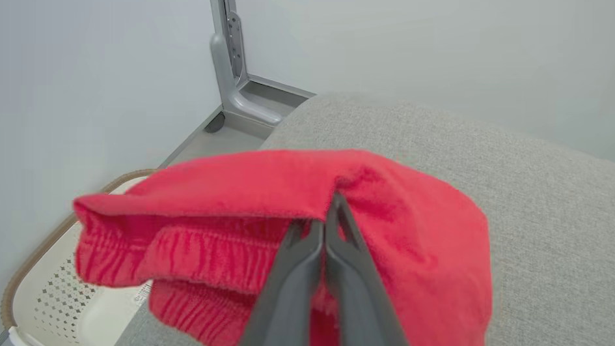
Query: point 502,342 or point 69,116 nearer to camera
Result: point 502,342
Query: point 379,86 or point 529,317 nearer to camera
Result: point 529,317
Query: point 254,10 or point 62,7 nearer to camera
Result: point 62,7
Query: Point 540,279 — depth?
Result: about 24.0cm
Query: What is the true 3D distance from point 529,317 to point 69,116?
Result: about 56.9cm
